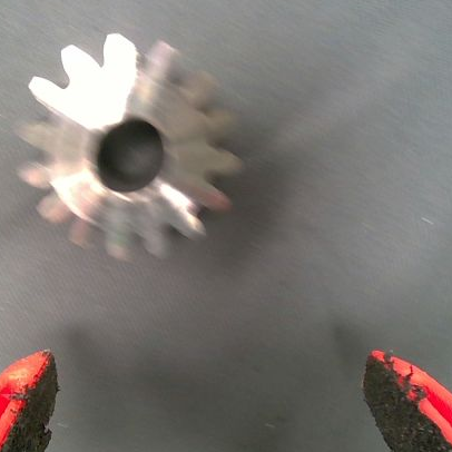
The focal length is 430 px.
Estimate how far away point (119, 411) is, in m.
0.135
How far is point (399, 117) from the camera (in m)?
0.112
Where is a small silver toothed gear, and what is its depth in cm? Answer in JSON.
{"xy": [129, 164], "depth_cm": 9.1}
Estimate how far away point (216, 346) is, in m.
0.130
